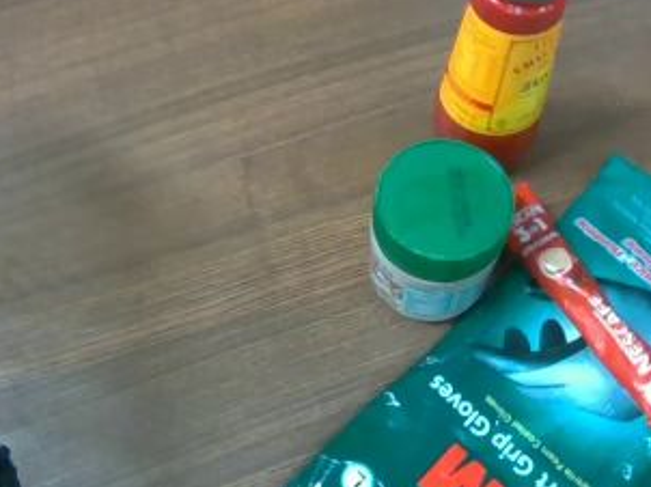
Prompt: Find the distance between the green lid @ 440,210 and the camera. [m] Just the number.
Response: 0.325

Prompt: Find the distance between the bottle @ 490,106 and the camera. [m] Just the number.
Response: 0.368

Prompt: Looking at the picture, what's the actual width of the green lid @ 440,210 (m)? Just the number.
Response: 0.064

